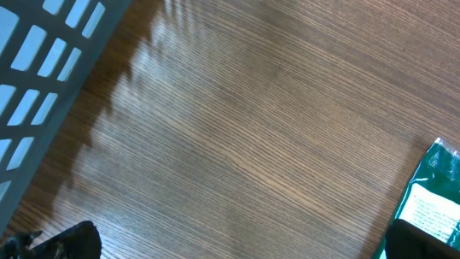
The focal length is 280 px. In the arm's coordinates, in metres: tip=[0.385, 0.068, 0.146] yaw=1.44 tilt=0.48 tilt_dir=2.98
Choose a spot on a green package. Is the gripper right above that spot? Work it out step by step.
Green package: pixel (459, 198)
Where the gripper would land: (240, 178)
Error right in the picture ≈ 0.202 m
Error up in the picture ≈ -0.016 m
Picture right, in the arm's axes = (cos(yaw), sin(yaw)) = (cos(1.44), sin(1.44)) = (0.130, 0.991)
Picture up, in the arm's axes = (-sin(yaw), cos(yaw)) = (-0.991, 0.130)
Move = error right · picture right + error up · picture up = 0.202 · (0.130, 0.991) + (-0.016) · (-0.991, 0.130) = (0.042, 0.198) m
New position = tip + move = (0.385, 0.068) + (0.042, 0.198) = (0.427, 0.266) m
Distance to move = √(0.042² + 0.198²) = 0.202 m
Lined up (within 0.02 m)? 0.202 ≥ 0.02, so no
